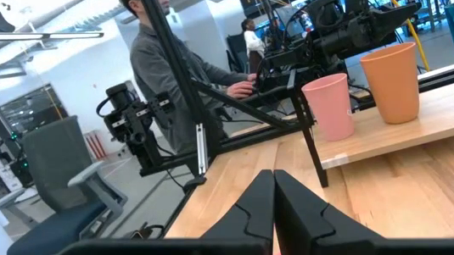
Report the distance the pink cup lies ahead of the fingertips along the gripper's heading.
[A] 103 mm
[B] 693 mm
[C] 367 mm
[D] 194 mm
[C] 367 mm
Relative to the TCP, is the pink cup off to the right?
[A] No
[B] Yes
[B] Yes
